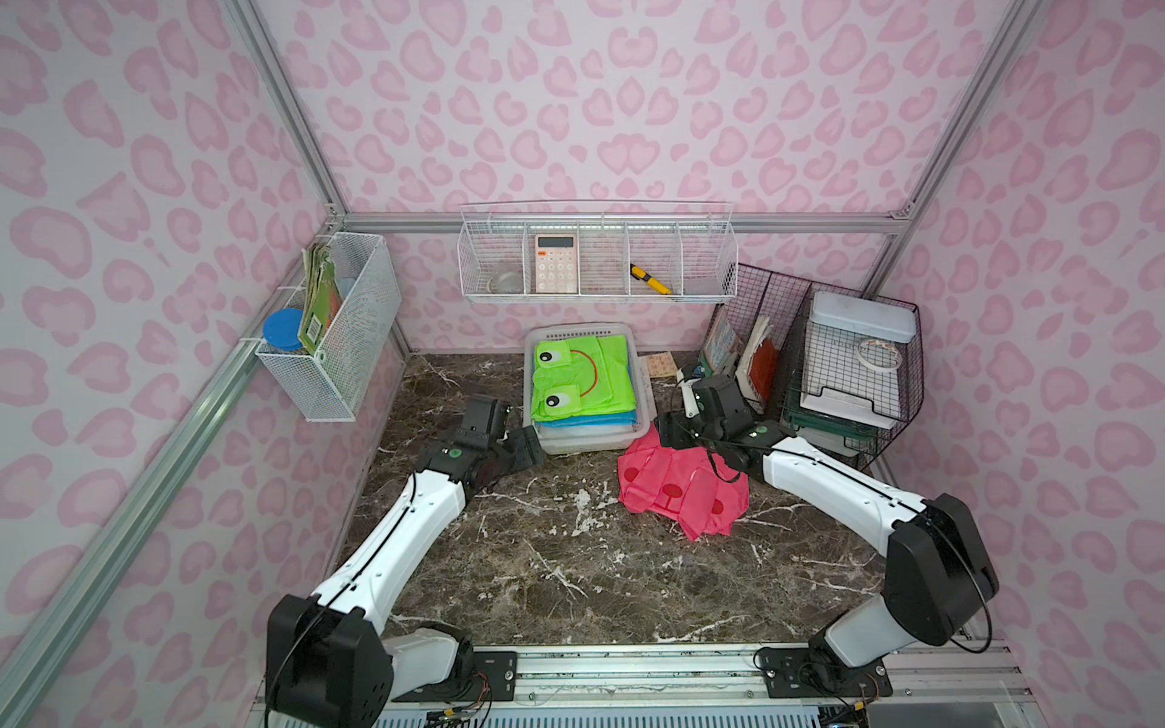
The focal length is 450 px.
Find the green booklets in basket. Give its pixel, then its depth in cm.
(324, 294), 74.3 cm
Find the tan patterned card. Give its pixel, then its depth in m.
(659, 365), 1.191 m
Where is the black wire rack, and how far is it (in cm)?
(844, 365), 91.4 cm
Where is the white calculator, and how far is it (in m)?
(556, 268), 0.959 m
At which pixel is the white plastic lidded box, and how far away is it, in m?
(846, 374), 0.898 m
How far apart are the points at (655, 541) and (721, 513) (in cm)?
14.8
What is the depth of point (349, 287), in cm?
80.0
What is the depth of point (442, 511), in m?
0.52
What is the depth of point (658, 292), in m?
0.98
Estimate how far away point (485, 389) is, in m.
1.16
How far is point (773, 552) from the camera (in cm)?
88.3
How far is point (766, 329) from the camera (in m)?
1.11
